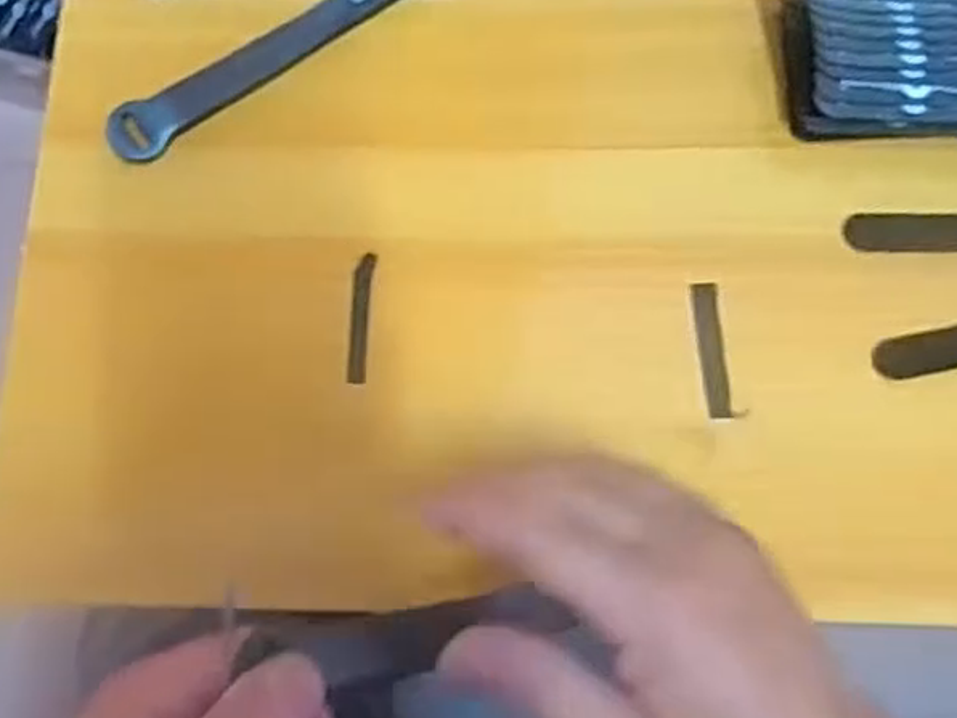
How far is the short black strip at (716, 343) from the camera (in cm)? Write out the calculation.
Edges: (700, 282), (725, 421)
True span ≈ 6.2 cm
Span in the image = √((725 − 700)² + (421 − 282)²) = 141 px
Focal length ≈ 1050 px
Distance from the camera = focal length × true span / span in the image = 1050 × 6.2 / 141 = 46.2 cm
